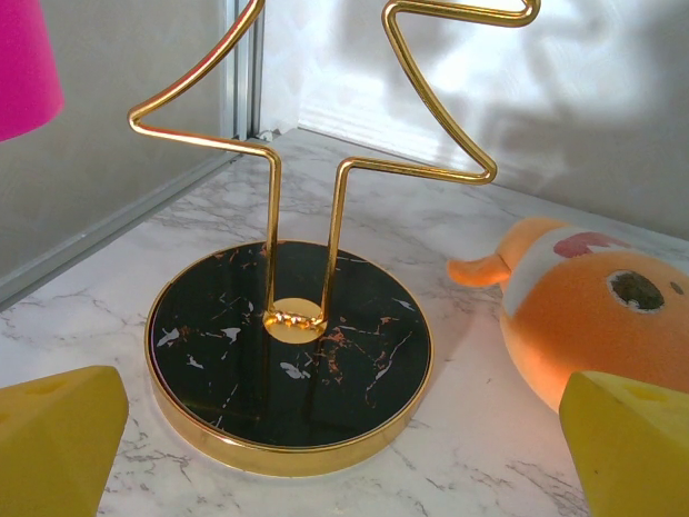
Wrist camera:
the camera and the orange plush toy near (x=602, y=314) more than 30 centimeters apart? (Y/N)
N

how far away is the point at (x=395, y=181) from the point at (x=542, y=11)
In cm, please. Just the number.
20.0

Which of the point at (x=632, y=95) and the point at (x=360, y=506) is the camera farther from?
point at (x=632, y=95)

